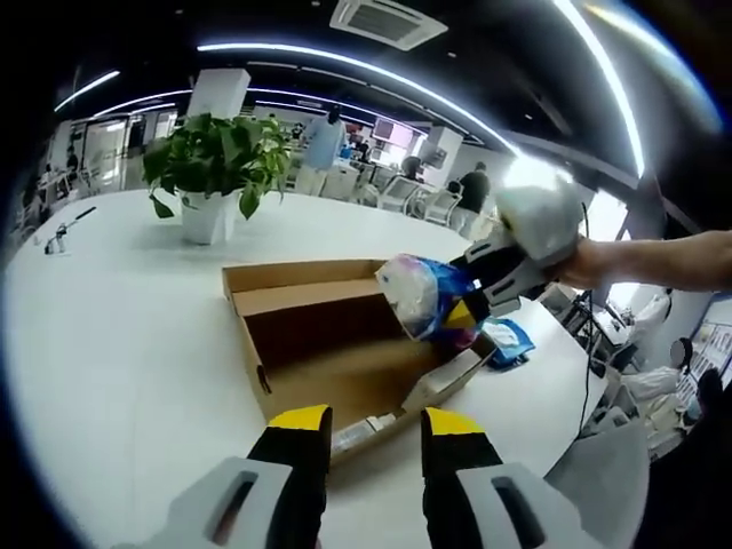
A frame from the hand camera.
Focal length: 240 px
Say the depth of the small blue packet at pixel [510, 340]. I need it in centimetres. Answer: About 44.5 centimetres.
Say the depth of the potted plant at pixel [214, 172]. I need it in centimetres. Answer: About 31.7 centimetres.
Say the depth of the surface at [472, 156]. I need it in centimetres. Answer: About 453.9 centimetres.
